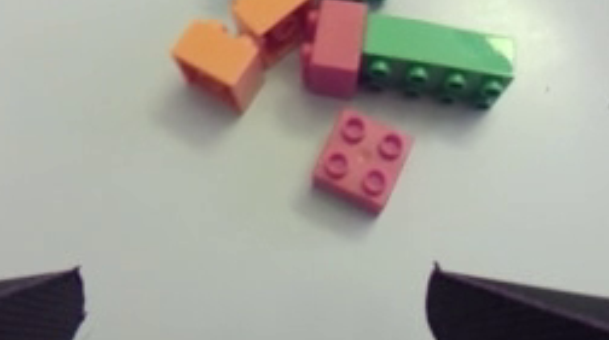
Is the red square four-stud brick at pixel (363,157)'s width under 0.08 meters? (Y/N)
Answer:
Y
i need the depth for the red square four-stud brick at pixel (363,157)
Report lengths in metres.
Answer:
0.210 meters
